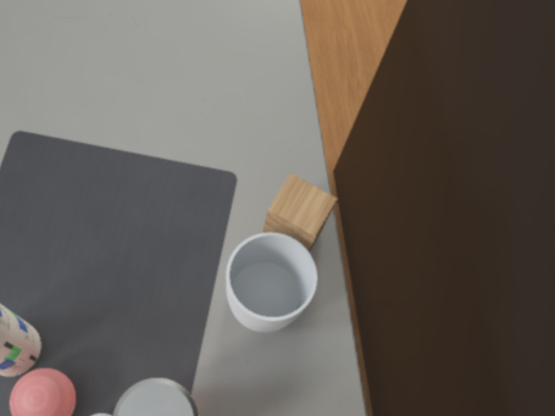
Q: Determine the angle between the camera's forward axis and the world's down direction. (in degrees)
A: 22
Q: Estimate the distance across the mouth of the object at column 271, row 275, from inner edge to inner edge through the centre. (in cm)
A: 7
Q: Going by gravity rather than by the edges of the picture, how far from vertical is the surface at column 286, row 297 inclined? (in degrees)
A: 90
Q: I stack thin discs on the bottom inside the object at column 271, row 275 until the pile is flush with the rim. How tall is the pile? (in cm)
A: 7
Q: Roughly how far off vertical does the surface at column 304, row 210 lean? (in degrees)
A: 90
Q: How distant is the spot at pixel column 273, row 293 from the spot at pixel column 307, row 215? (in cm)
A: 10
